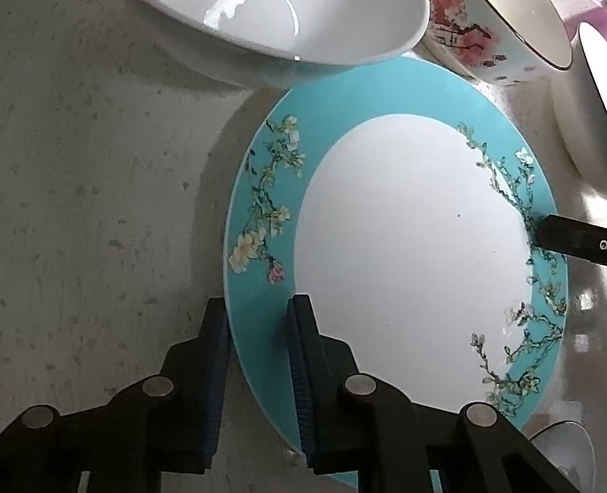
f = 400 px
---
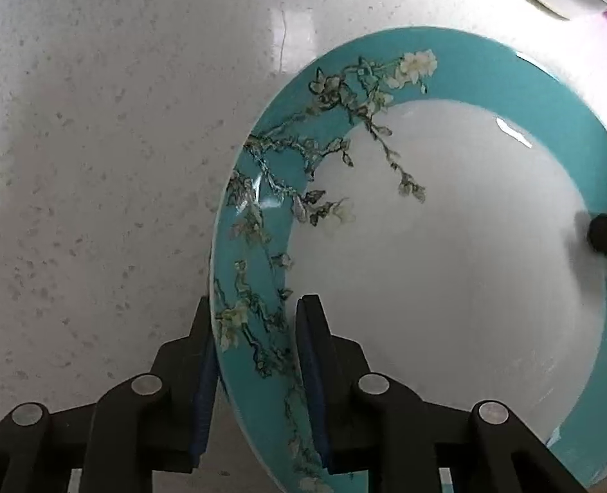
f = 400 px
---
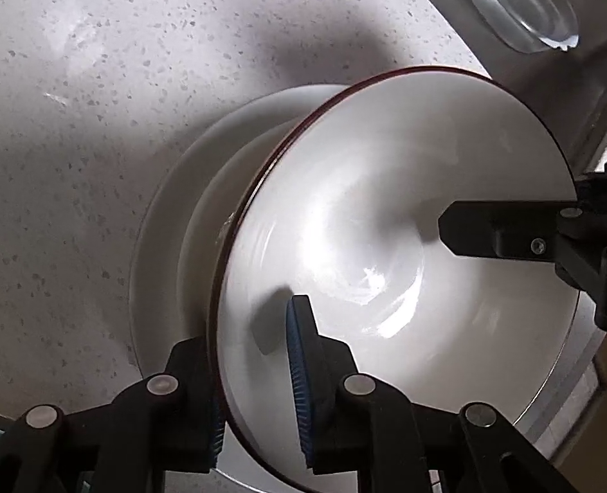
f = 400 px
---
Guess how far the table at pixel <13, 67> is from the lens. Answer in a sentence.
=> That's 0.124 meters.
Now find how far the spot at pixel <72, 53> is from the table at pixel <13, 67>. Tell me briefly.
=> Straight line: 0.029 meters.
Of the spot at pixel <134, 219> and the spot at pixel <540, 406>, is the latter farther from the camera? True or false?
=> True.
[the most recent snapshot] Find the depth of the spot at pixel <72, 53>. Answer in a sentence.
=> It's about 0.133 meters away.
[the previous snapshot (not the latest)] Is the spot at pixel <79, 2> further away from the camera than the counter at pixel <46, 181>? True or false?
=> True.
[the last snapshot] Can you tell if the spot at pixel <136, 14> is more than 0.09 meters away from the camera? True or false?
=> True.
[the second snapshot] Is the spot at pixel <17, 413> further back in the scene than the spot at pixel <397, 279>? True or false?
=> False.
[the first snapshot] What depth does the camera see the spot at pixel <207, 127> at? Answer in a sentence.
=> The spot at pixel <207, 127> sits about 0.139 meters away.
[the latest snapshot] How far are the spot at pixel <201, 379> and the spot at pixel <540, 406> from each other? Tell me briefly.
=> Around 0.195 meters.
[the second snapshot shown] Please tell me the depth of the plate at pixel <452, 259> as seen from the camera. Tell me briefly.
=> Somewhere near 0.150 meters.
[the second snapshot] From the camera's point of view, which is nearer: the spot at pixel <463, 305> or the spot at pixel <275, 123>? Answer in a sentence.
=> The spot at pixel <275, 123> is closer to the camera.
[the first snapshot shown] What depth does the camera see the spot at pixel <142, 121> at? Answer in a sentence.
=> It's 0.129 meters away.
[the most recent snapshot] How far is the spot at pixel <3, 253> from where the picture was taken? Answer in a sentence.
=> The spot at pixel <3, 253> sits about 0.116 meters away.
